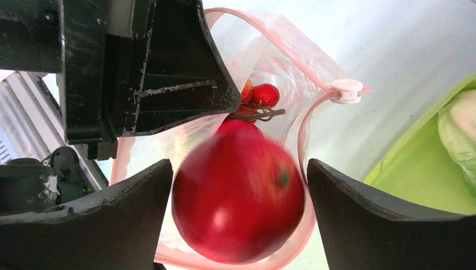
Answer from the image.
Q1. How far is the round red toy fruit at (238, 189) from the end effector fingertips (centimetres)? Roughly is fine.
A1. 3

